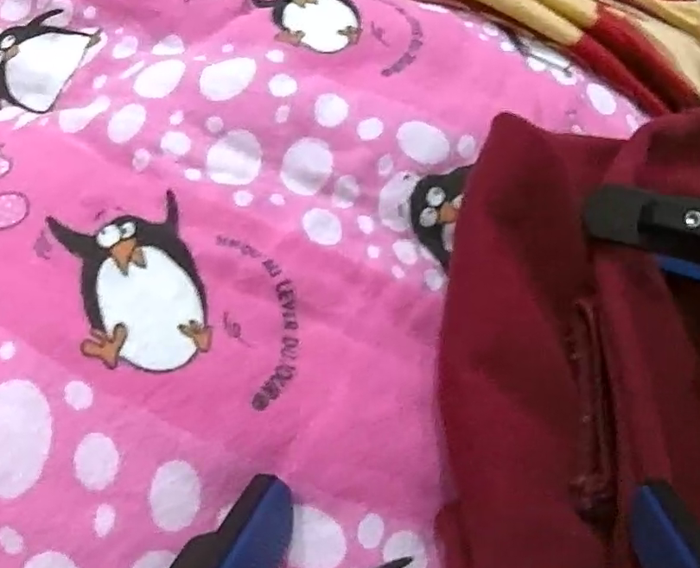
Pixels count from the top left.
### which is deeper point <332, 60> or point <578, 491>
point <332, 60>

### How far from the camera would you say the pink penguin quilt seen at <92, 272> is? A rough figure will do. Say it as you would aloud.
twelve centimetres

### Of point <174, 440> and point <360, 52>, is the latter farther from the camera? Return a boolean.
true

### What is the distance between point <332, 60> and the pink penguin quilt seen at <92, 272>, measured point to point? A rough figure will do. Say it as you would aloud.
twelve centimetres

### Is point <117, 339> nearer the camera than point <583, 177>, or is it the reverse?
point <117, 339>

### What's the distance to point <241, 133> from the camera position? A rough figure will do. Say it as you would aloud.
seventeen centimetres

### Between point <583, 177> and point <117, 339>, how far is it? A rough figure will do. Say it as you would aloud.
fifteen centimetres

